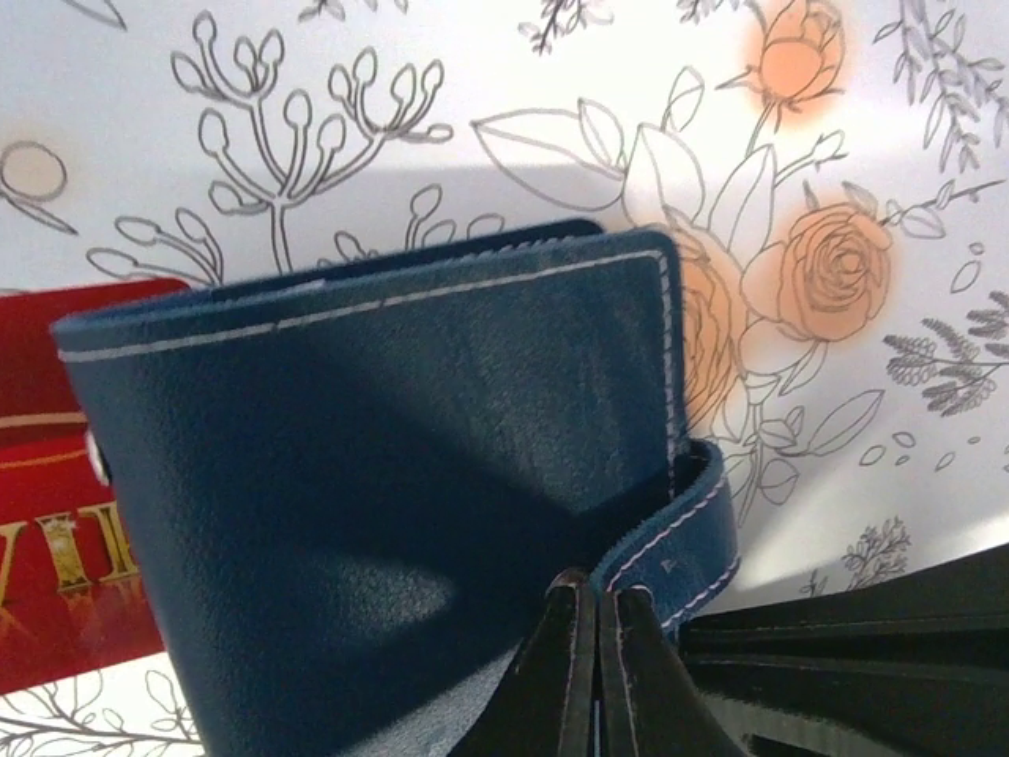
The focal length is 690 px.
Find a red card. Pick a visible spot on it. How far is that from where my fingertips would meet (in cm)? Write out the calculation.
Where the fingertips would meet: pixel (599, 623), depth ~ 9.5 cm
Red card: pixel (33, 614), depth ~ 9.3 cm
Forward = object depth - fingertip depth = 9.3 - 9.5 = -0.2 cm
Right of the fingertips ~ -7.8 cm
Down from the fingertips ~ -0.2 cm
Straight-line distance = sqrt(forward**2 + right**2 + down**2) = sqrt((-0.2)**2 + (-7.8)**2 + (-0.2)**2) = 7.8 cm
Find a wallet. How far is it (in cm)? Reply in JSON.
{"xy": [399, 456], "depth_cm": 8.5}
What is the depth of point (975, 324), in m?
0.146
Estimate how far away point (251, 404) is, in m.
0.077
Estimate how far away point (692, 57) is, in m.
0.112
